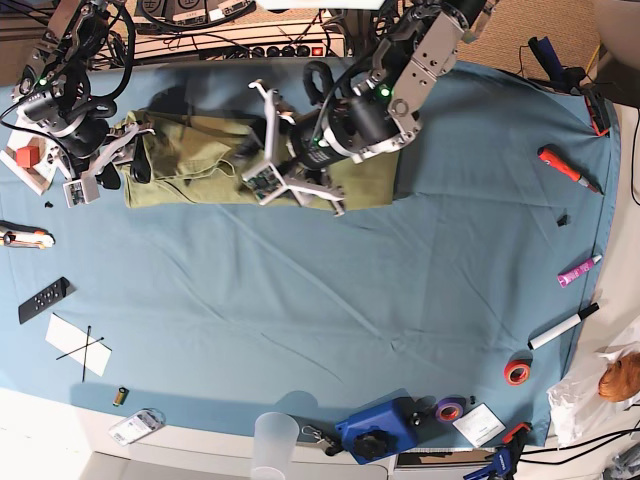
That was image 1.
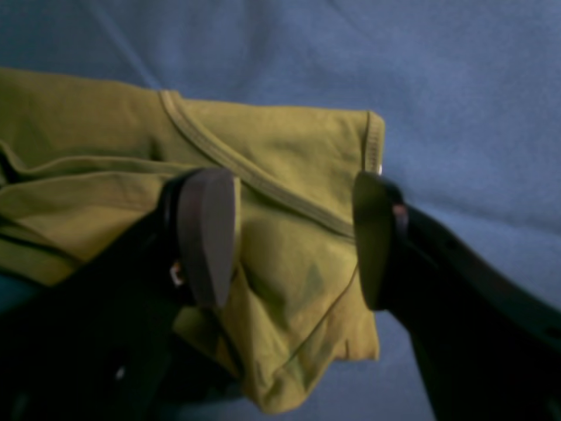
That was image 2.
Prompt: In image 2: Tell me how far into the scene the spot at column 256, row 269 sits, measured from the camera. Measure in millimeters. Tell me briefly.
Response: Estimated at 136 millimeters.

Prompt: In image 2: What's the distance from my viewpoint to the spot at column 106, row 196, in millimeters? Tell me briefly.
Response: Approximately 144 millimeters.

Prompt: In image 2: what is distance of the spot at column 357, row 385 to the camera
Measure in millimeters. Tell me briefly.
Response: 176 millimeters from the camera.

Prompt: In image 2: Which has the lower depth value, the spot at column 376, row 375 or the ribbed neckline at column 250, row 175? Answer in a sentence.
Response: The ribbed neckline at column 250, row 175 is nearer.

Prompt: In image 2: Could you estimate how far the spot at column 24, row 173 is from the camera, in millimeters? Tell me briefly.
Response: Looks like 146 millimeters.

